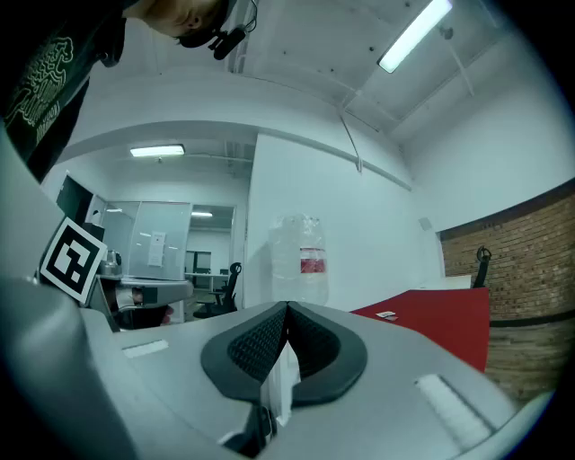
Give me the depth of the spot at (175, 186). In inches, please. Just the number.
86

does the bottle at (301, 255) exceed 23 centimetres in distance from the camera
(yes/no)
yes

